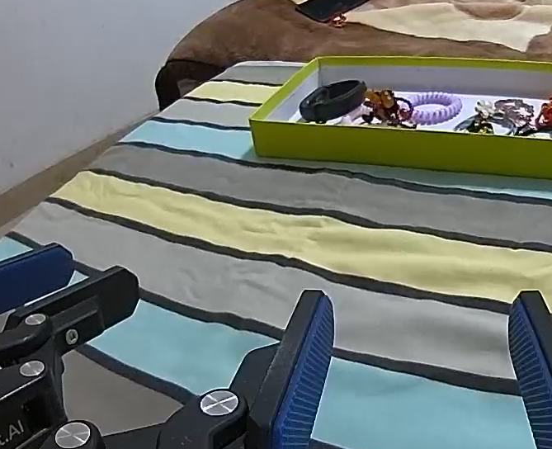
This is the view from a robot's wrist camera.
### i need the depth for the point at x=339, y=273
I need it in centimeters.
28.6 centimeters

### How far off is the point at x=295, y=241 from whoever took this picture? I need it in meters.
0.317 meters

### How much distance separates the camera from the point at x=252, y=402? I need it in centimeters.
8.8 centimeters

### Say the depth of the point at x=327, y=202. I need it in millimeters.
344 millimeters

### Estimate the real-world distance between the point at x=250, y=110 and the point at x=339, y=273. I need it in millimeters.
264 millimeters

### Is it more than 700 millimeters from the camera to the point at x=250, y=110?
no

